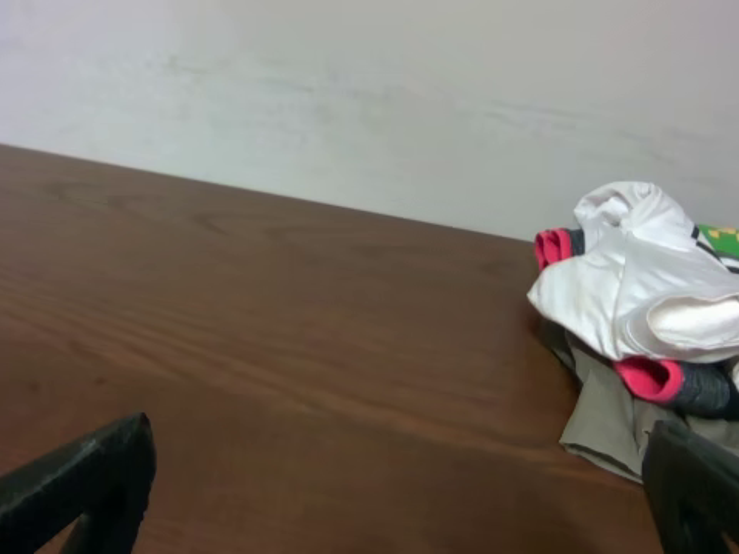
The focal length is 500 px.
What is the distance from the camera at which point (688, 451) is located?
7.9 cm

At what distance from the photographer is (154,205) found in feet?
1.993

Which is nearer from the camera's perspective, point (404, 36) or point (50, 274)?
point (50, 274)

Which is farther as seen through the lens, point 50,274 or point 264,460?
point 50,274

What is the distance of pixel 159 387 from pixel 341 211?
34.5 centimetres

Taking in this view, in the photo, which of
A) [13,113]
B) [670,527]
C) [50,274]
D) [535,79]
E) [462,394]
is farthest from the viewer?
[13,113]

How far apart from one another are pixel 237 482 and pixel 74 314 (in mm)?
221

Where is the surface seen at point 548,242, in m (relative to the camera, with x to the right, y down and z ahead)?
(0.170, -0.033, 0.463)

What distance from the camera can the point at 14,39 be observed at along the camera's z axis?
66.7 centimetres

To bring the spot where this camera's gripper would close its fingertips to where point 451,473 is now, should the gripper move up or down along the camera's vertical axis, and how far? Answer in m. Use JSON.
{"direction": "down", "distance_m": 0.085}

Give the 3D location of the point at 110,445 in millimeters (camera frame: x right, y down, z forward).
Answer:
(-43, 28, 85)

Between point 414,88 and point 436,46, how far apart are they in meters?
0.049

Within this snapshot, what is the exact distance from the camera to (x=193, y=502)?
275 millimetres

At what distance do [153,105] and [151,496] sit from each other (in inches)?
21.06

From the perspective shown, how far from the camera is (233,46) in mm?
593

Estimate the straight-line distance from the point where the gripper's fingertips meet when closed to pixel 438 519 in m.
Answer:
0.208

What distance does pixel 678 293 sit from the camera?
1.040 ft

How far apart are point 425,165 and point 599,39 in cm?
22.4

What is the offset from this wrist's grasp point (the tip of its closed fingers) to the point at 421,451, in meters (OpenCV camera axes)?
(0.028, 0.076, 0.220)

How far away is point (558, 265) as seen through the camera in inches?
14.85

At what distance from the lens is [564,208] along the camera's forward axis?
1.880 feet

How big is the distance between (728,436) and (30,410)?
17.35 inches

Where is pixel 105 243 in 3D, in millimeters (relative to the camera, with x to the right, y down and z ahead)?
(-264, -34, 516)

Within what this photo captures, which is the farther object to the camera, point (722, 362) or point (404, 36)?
point (404, 36)

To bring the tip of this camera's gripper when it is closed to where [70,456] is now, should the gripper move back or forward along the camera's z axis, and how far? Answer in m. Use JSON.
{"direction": "back", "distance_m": 0.018}

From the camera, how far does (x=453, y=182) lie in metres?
0.596

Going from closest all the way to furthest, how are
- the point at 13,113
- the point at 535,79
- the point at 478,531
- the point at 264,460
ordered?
the point at 478,531 < the point at 264,460 < the point at 535,79 < the point at 13,113
